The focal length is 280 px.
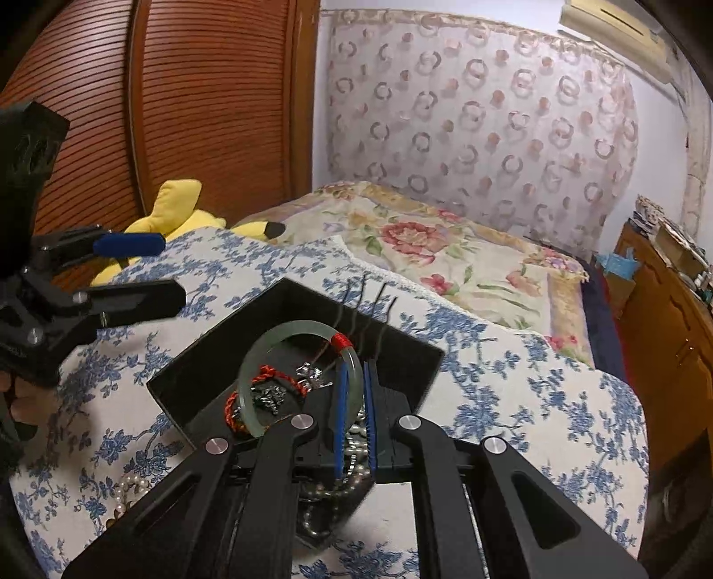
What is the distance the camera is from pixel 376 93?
1573 millimetres

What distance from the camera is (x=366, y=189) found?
1.264m

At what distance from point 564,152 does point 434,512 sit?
2.045 metres

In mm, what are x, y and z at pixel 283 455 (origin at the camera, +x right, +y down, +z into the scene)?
(-19, 42, 64)

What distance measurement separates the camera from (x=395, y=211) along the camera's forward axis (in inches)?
47.29

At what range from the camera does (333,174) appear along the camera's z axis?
6.951 ft

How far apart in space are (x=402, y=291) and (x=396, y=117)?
6.159 feet

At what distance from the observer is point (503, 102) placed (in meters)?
1.230

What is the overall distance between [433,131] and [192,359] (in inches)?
77.83

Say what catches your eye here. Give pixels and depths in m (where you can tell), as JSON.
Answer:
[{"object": "yellow plush toy", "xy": [178, 209], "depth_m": 0.518}, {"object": "pearl necklace", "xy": [129, 486]}, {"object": "black jewelry box", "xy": [214, 356], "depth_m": 0.163}, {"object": "red cord bracelet", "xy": [270, 372]}, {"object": "pale green jade bangle", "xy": [289, 332]}]

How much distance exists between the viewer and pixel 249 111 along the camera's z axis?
838 mm

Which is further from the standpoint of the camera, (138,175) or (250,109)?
(250,109)

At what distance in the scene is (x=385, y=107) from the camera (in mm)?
1610

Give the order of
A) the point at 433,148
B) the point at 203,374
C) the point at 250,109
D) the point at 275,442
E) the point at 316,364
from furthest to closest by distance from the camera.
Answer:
the point at 433,148, the point at 250,109, the point at 316,364, the point at 203,374, the point at 275,442

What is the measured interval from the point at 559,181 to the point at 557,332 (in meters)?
1.358

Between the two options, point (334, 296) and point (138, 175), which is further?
point (138, 175)

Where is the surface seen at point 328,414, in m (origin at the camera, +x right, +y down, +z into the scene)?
(-0.009, 0.038, 0.086)

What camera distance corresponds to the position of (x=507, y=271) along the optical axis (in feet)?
2.906
